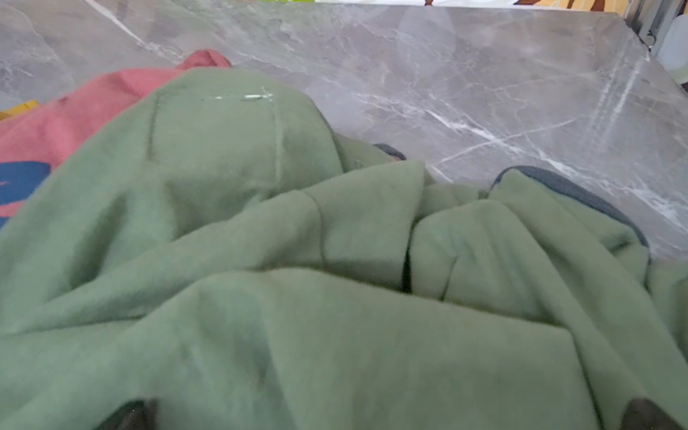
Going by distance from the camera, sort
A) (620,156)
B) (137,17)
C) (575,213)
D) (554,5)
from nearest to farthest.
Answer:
(575,213)
(620,156)
(137,17)
(554,5)

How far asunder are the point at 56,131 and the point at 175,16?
0.289 m

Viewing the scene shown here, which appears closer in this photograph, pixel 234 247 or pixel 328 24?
pixel 234 247

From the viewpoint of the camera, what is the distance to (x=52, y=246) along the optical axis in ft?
0.402

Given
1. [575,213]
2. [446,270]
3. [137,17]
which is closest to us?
[446,270]

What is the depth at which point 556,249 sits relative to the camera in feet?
0.531

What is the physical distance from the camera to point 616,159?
28.7cm

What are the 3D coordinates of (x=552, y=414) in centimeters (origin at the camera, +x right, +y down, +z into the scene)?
(4.6, 4.0, 10.5)

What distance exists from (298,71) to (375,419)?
291mm

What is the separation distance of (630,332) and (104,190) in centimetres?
14.6

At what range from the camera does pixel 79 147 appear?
14.2 centimetres

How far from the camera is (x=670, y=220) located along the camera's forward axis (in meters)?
0.256

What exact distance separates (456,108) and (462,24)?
117 mm

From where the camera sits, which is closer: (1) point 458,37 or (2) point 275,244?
(2) point 275,244

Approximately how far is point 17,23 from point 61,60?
0.072m

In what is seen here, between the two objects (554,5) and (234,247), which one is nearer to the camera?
(234,247)

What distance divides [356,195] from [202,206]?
1.85 inches

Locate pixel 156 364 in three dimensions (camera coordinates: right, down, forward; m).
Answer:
(-0.036, 0.027, 0.101)

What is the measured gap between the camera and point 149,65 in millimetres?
351

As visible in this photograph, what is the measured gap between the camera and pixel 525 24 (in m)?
0.397

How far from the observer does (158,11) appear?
0.402m

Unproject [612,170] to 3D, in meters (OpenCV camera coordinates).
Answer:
(0.168, -0.026, 0.281)

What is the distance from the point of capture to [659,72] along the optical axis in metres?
0.353
